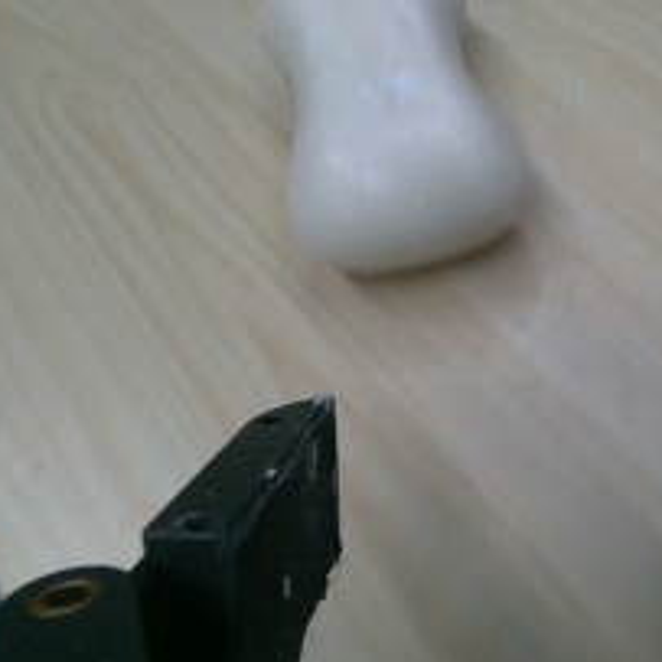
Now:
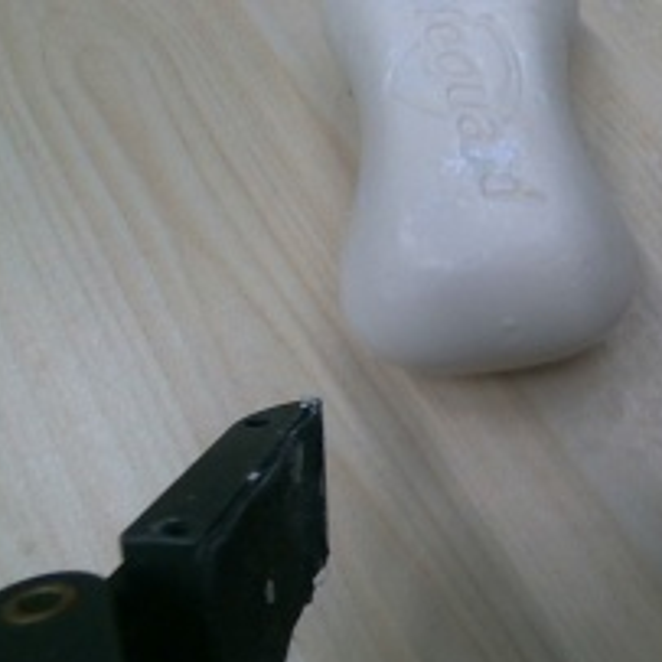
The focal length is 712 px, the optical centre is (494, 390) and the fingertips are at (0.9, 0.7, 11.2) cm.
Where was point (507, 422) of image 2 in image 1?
[442, 313]
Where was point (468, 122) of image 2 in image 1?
[375, 66]
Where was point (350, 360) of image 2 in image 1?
[305, 287]
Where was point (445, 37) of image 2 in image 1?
[353, 15]
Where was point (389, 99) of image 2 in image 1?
[313, 63]
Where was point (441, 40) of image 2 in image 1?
[351, 17]
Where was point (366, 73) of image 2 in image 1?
[295, 53]
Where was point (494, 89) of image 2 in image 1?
[394, 42]
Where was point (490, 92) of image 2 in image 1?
[391, 44]
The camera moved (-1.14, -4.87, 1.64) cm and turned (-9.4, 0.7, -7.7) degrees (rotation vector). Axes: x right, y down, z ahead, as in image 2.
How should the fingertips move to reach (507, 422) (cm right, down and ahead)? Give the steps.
Match in image 1: (442, 313)
Lens distortion: small
With the camera's turn undone = (442, 313) rotated by (9.4, -0.7, 7.7) degrees = (451, 185)
Shift in y = 185 − 422 = -237 px
Pixels from centre = 185 − 390 = -205 px
Depth = (focal length × move down − pixels from centre × move ahead) ÷ shift = (712 × (-4.87) − (-205) × 1.64) ÷ (-237) = (-3467.44 − (-336.2)) ÷ (-237) = -3131.24 ÷ (-237) = 13.2 cm
Right of the camera = (x − centre x) × depth ÷ focal length = (507 − 494) × 13.2 ÷ 712 = 0.2 cm
Down from the camera = (y − centre y) × depth ÷ focal length = (422 − 390) × 13.2 ÷ 712 = 0.6 cm
Offset = (right, down, depth) − fingertips = (0.2, 0.6, 13.2) − (0.9, 0.7, 11.2) = (-0.7, -0.1, 2.0) cm
Between the fingers? no
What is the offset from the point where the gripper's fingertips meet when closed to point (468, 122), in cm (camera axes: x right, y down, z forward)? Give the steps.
Match in image 1: (375, 66)
Lens distortion: small
With the camera's turn undone = (375, 66) rotated by (9.4, -0.7, 7.7) degrees = (411, -104)
Shift in y = -104 − 122 = -226 px
Pixels from centre = -104 − 390 = -494 px
Depth = (focal length × move down − pixels from centre × move ahead) ÷ shift = (712 × (-4.87) − (-494) × 1.64) ÷ (-226) = (-3467.44 − (-810.16)) ÷ (-226) = -2657.28 ÷ (-226) = 11.8 cm
Right of the camera = (x − centre x) × depth ÷ focal length = (468 − 494) × 11.8 ÷ 712 = -0.4 cm
Down from the camera = (y − centre y) × depth ÷ focal length = (122 − 390) × 11.8 ÷ 712 = -4.4 cm
Offset = (right, down, depth) − fingertips = (-0.4, -4.4, 11.8) − (0.9, 0.7, 11.2) = (-1.3, -5.1, 0.6) cm
Between the fingers? no
